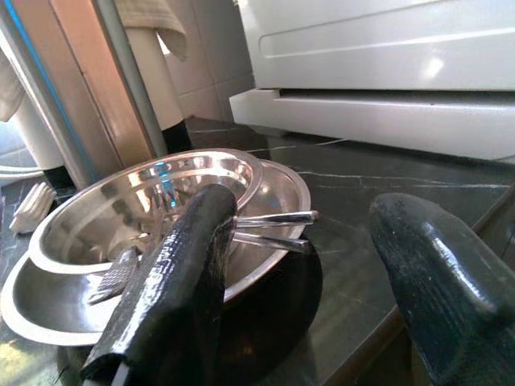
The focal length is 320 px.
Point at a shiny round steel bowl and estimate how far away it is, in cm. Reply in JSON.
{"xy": [102, 221], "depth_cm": 22.9}
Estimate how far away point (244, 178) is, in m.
0.227
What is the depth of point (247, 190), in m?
0.199
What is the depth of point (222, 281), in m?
0.079
